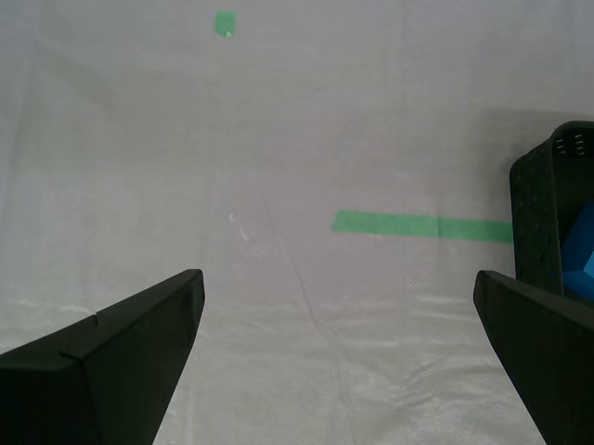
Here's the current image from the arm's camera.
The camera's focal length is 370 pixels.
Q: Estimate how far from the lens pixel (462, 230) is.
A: 32.2 centimeters
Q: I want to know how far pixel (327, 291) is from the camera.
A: 30.5 centimeters
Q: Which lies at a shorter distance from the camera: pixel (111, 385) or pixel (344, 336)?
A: pixel (111, 385)
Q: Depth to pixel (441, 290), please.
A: 31.2 centimeters
